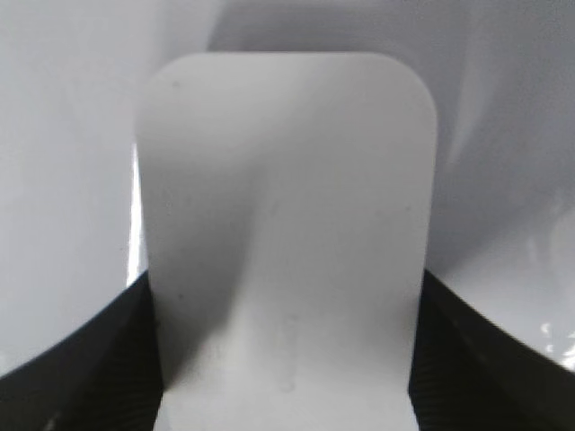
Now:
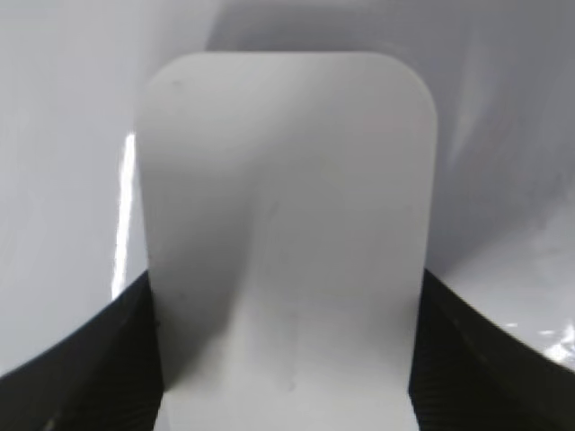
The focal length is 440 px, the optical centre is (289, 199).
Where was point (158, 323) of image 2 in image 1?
on the gripper
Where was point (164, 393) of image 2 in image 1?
on the gripper
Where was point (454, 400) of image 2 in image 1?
on the gripper
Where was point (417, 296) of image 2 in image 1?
on the gripper
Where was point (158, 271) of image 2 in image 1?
moved
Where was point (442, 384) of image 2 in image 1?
on the gripper
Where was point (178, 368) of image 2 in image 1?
moved
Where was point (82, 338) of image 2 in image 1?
on the gripper
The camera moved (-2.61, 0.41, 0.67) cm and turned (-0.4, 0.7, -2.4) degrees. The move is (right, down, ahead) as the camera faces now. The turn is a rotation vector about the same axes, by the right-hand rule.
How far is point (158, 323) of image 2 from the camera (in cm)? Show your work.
Same point in image 1: it moves with the camera, so can't triangulate
Estimated depth ≈ 10.2 cm
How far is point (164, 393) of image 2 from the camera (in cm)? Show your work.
Same point in image 1: it moves with the camera, so can't triangulate
Estimated depth ≈ 10.9 cm
